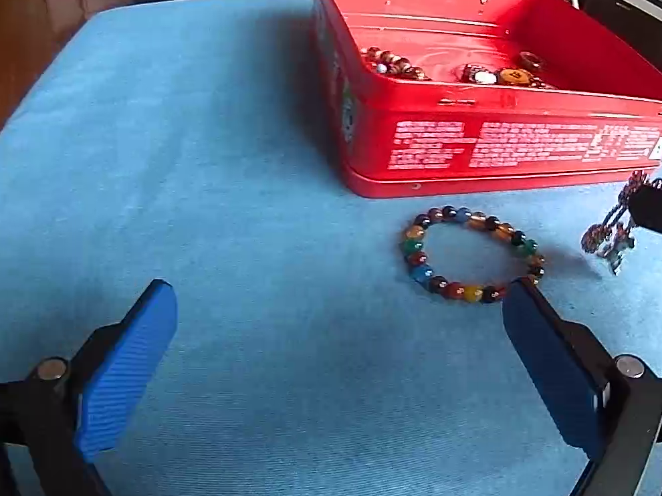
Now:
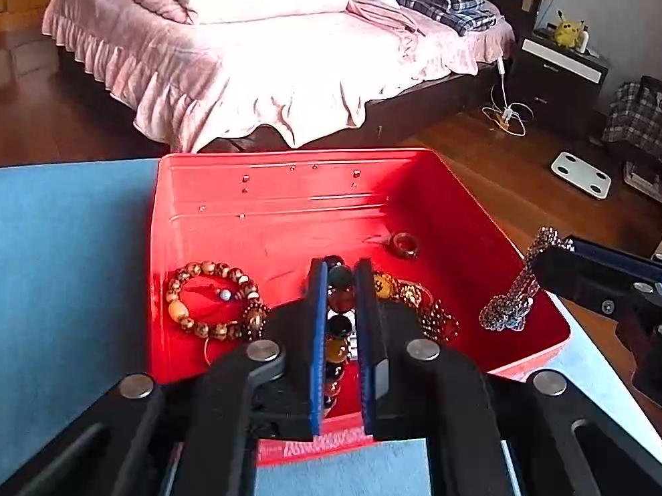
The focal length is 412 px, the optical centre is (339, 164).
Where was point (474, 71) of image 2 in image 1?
hidden
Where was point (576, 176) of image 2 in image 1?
hidden
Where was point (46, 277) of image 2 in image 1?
[191, 64]
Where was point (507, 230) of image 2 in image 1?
hidden
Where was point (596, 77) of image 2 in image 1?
out of view
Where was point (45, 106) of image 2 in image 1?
hidden
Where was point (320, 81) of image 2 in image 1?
out of view
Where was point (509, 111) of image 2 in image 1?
hidden
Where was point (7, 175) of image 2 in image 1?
[135, 10]
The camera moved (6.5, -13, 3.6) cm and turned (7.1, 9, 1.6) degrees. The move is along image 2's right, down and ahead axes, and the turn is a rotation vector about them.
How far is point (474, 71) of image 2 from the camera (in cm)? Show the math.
Same point in image 1: hidden, so can't triangulate
Estimated depth ≈ 183.7 cm
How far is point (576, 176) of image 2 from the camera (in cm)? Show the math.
Same point in image 1: hidden, so can't triangulate
Estimated depth ≈ 163.4 cm
